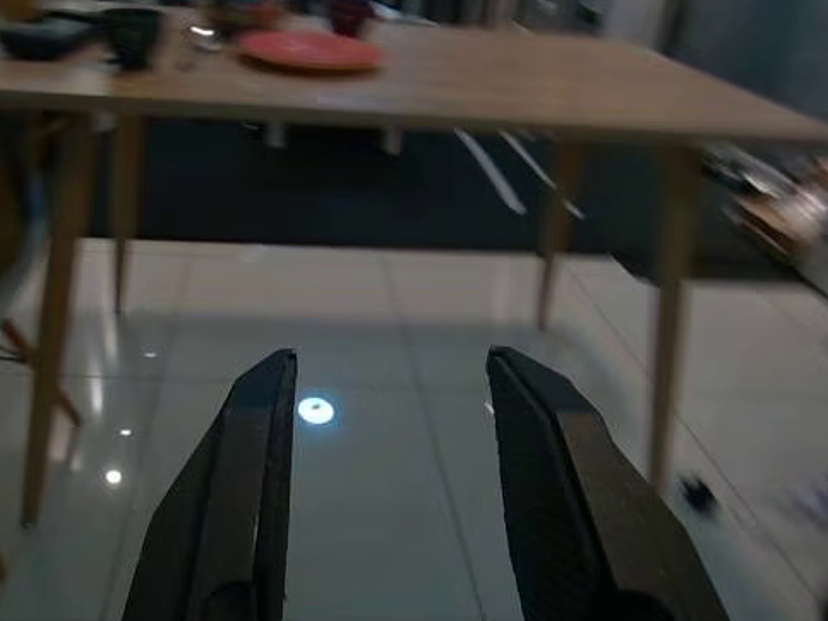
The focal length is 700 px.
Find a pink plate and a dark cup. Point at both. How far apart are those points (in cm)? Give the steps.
Pink plate: at (314, 50), depth ≈ 101.6 cm
Dark cup: at (132, 28), depth ≈ 86.3 cm
Offset in the image plane ≈ 22.5 cm
Depth offset = 101.6 − 86.3 = 15.3 cm
Distance = √(offset in the image plane² + depth offset²) = √(22.5² + 15.3²) = 27.2 cm
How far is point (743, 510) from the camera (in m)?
1.26
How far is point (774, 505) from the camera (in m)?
1.28
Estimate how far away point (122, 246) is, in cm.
149.8
